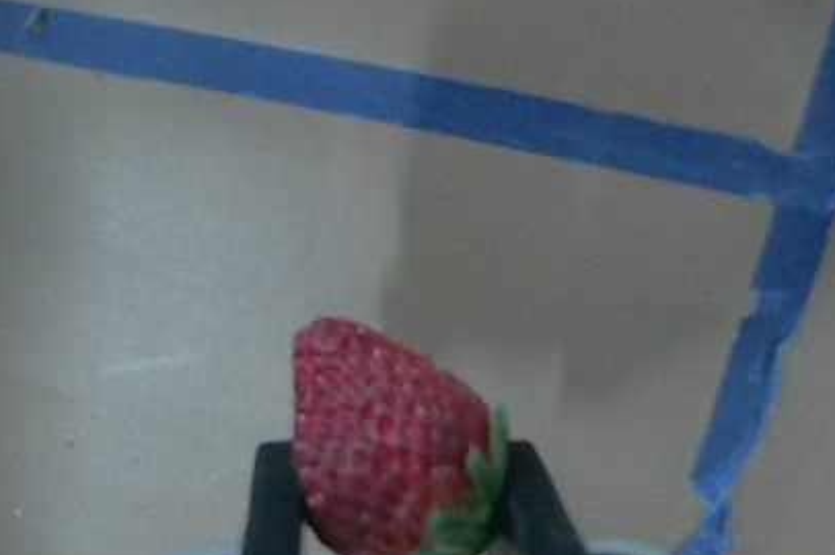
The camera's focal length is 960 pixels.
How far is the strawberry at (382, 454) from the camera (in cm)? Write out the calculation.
True size: about 3.0 cm
Edges: (295, 453), (504, 457)
Apparent size = sqrt((504 - 295)^2 + (457 - 453)^2) = 209 px
Depth = focal length * true size / apparent size = 960 * 3.0 / 209 = 13.8 cm
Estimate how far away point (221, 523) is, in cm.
19.2
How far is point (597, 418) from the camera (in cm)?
17.4
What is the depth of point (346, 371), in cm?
13.7
